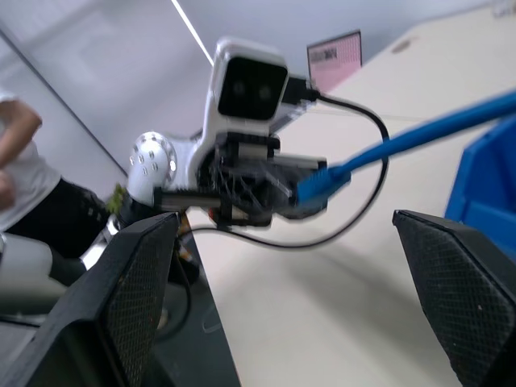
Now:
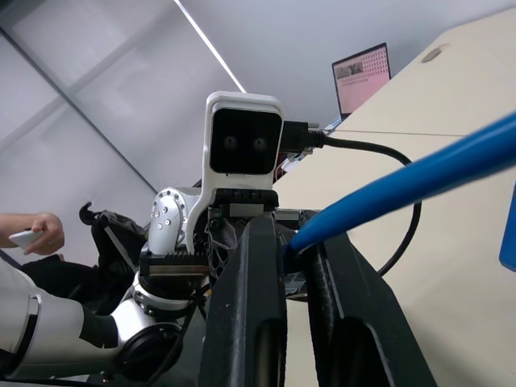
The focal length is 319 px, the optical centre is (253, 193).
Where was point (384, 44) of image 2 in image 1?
[359, 32]
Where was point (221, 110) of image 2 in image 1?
moved
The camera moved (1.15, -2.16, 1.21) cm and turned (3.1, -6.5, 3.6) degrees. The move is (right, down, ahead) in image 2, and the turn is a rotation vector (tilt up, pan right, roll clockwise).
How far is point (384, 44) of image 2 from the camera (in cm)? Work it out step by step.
Match in image 1: (359, 32)
Lens distortion: small
Corrected for the turn = (359, 32) rotated by (-3.1, 6.5, -3.6) degrees = (387, 39)
Parallax in y = 39 - 44 = -5 px, too small to triangulate
Depth ≈ 87.2 cm
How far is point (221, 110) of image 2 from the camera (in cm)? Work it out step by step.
Match in image 1: it moved, so can't triangulate
Depth ≈ 16.4 cm
